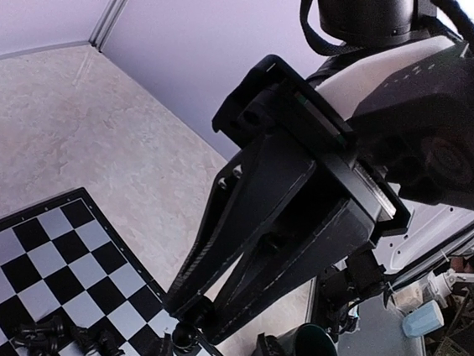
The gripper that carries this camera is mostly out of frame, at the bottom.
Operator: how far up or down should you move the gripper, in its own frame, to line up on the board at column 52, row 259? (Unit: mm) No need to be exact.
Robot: down 81
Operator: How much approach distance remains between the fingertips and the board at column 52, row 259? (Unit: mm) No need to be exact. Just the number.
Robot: 151
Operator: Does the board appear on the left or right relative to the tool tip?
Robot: left
